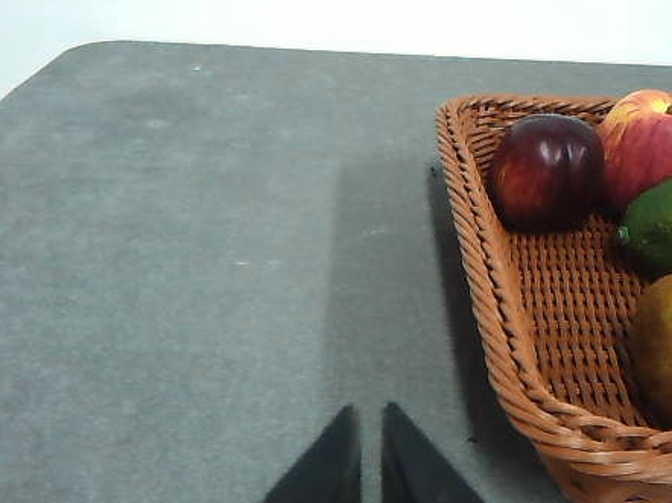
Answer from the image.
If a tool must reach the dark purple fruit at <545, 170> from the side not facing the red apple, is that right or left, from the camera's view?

Left

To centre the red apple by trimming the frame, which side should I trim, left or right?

Left

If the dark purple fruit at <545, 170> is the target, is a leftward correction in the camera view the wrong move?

Yes

